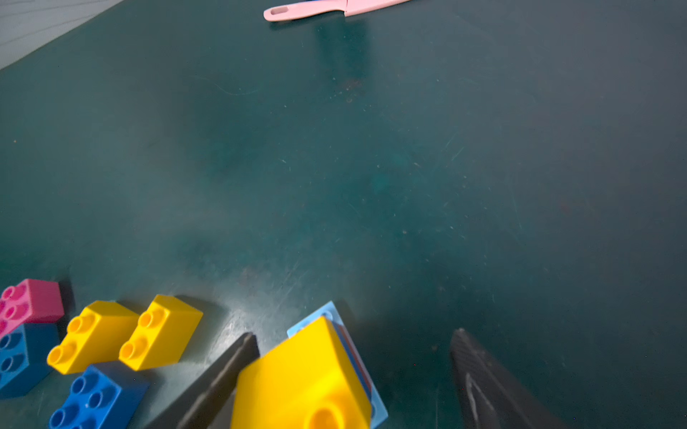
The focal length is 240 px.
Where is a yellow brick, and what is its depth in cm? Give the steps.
Location: (154, 347)
Opposite edges: (137, 323), (184, 350)
Apparent size = √((184 − 137)² + (350 − 323)²) = 54 px
True size ≈ 3.3 cm
Distance from the camera = focal length × true size / apparent size = 240 × 3.3 / 54 = 14.7 cm
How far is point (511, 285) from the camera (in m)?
0.15
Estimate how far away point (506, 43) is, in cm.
23.4
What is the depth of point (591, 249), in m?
0.15
